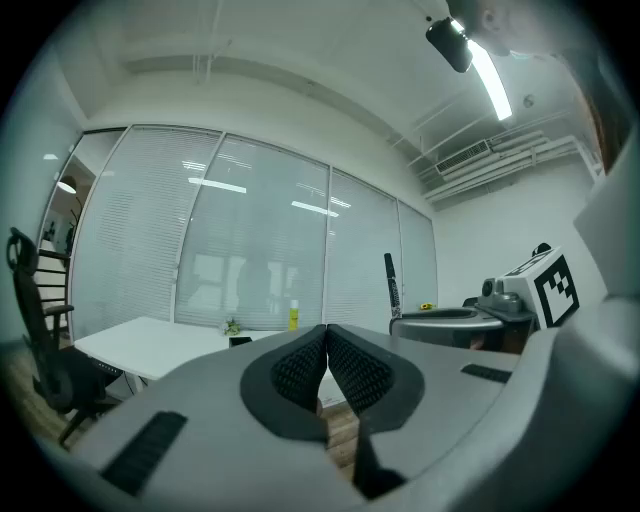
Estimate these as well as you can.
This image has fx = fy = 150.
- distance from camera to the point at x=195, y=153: 0.89m.
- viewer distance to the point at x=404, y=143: 2.09m.
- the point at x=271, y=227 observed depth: 1.11m.
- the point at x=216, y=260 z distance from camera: 0.90m.
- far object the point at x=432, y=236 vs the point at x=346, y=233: The point at x=432, y=236.
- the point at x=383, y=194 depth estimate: 1.82m.
